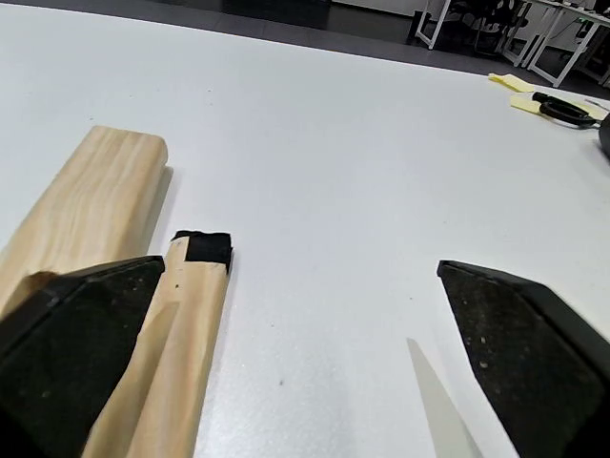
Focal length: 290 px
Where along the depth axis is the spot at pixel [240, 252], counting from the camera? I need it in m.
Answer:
0.141 metres
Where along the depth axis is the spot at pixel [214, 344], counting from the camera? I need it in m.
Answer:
0.113 metres
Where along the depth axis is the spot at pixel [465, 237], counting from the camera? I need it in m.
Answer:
0.178 metres
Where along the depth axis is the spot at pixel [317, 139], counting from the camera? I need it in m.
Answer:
0.224 metres
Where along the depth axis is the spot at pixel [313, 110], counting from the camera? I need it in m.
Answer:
0.258 metres
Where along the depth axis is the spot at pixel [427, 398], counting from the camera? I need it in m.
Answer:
0.110 metres
